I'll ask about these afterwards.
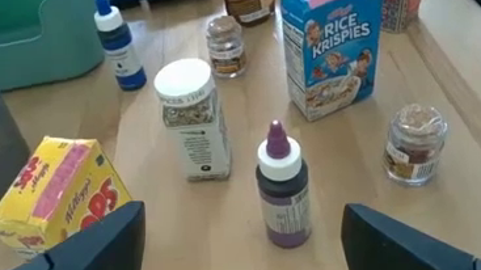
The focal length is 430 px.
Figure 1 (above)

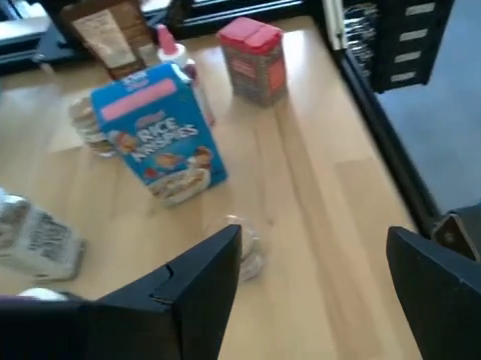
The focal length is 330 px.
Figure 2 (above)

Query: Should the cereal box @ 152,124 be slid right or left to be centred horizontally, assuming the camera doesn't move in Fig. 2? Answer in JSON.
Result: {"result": "right"}
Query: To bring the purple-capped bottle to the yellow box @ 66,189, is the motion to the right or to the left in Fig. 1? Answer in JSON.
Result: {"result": "left"}
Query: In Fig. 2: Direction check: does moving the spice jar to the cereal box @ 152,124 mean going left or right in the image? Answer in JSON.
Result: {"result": "right"}
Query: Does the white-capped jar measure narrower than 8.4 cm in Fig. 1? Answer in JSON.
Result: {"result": true}
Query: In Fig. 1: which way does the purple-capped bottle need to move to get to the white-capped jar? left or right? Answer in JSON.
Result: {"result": "left"}
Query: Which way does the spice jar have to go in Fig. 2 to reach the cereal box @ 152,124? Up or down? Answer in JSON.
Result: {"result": "up"}
